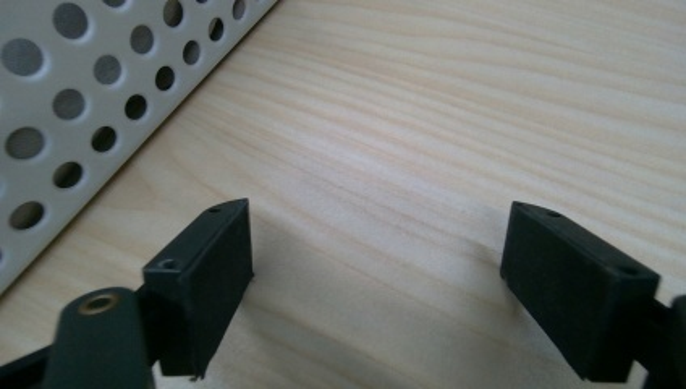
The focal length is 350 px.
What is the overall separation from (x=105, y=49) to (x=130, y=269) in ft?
0.215

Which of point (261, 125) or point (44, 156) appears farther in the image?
point (261, 125)

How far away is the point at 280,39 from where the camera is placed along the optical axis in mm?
151

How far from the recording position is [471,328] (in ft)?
0.318

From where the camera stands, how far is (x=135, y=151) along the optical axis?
0.124 metres

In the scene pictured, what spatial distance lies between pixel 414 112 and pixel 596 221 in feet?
0.228

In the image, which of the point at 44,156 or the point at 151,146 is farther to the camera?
the point at 151,146

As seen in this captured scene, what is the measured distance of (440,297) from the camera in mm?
101

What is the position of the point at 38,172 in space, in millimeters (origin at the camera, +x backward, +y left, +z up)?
(-99, 86, 6)

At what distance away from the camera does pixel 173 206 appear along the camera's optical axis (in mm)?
114

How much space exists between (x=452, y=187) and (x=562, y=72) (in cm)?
7.4

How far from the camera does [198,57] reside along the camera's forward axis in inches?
5.21

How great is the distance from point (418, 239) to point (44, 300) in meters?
0.111

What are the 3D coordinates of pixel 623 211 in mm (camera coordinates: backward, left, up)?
(-112, -91, -6)

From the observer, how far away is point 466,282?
0.103 metres

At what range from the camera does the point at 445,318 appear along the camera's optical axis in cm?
9.8
